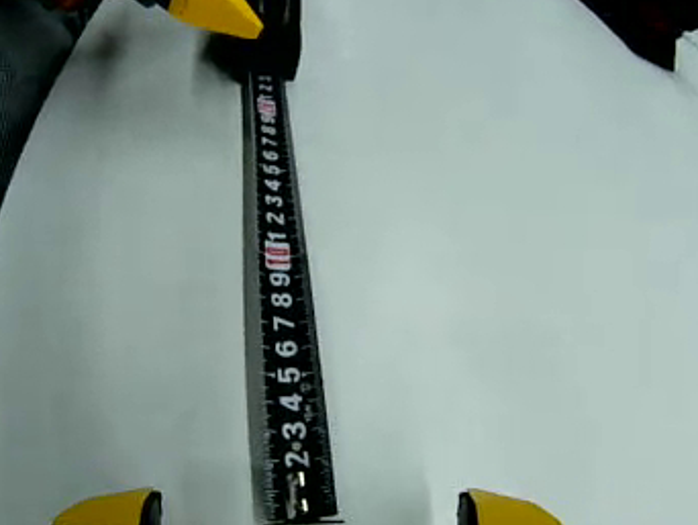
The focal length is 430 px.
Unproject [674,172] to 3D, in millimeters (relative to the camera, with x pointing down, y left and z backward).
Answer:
(-70, -250, -256)

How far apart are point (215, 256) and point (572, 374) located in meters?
0.168

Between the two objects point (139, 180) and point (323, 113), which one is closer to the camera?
point (139, 180)

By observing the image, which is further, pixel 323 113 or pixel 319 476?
pixel 323 113

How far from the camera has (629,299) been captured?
195 mm

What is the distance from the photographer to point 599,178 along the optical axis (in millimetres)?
236

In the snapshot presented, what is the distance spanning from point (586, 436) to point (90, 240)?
0.802 feet

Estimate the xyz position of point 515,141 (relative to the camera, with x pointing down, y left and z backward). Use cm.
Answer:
(-7.3, -10.1, -24.1)

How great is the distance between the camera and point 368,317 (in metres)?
0.175

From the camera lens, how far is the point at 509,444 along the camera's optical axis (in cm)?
15.4

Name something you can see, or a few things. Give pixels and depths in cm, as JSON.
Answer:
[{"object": "case", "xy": [274, 25], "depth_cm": 22.9}, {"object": "blade", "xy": [274, 293], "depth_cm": 16.5}]

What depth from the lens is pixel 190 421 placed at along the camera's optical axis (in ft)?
0.475

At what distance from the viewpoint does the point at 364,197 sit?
0.678 feet

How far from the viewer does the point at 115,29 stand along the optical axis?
283 mm

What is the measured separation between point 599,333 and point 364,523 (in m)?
0.138

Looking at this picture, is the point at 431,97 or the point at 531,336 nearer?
the point at 531,336

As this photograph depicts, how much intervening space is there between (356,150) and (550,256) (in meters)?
0.114

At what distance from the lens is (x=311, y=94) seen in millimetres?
247
